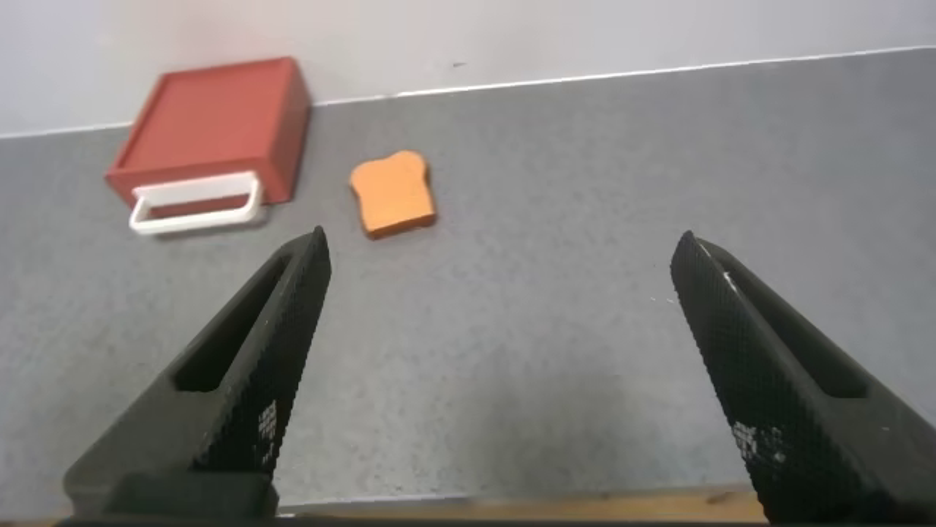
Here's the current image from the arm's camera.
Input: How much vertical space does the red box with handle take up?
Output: 0.082m.
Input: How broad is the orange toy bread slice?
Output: 0.082m.
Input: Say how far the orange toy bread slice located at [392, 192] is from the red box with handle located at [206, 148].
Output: 0.230m.
